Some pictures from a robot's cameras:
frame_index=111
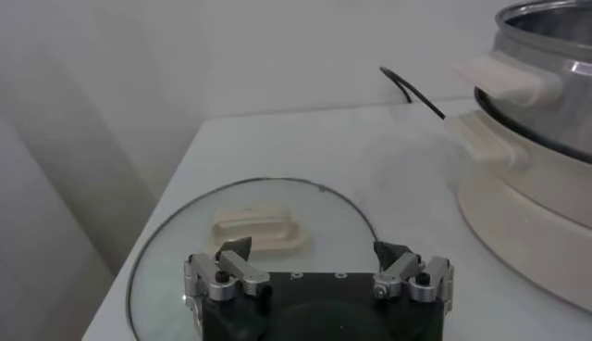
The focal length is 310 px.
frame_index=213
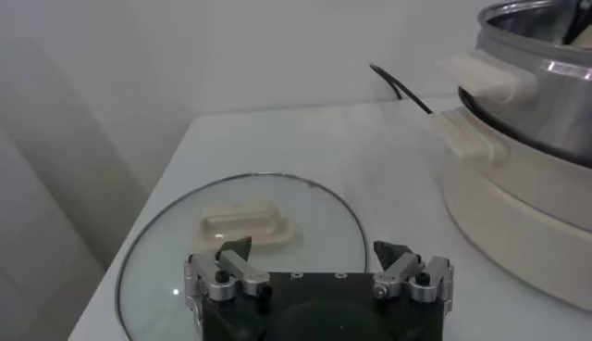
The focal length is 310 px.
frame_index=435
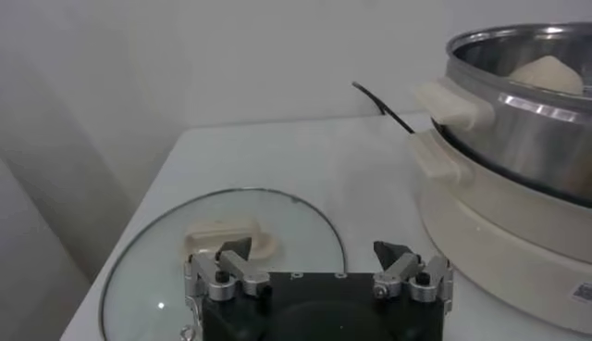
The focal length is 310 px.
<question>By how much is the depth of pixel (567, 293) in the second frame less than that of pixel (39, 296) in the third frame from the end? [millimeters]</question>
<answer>276 millimetres.</answer>
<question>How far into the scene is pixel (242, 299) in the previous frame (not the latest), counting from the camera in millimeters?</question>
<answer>~146 millimetres.</answer>
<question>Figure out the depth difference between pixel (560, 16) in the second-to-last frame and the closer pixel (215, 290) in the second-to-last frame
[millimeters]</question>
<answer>~200 millimetres.</answer>
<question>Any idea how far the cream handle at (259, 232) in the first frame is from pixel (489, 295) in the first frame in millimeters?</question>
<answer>~244 millimetres.</answer>
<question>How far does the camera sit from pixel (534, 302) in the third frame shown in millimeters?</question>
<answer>~291 millimetres.</answer>
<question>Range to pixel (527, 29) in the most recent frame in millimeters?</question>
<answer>~367 millimetres.</answer>
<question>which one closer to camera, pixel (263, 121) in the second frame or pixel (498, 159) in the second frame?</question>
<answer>Pixel (498, 159) in the second frame.</answer>
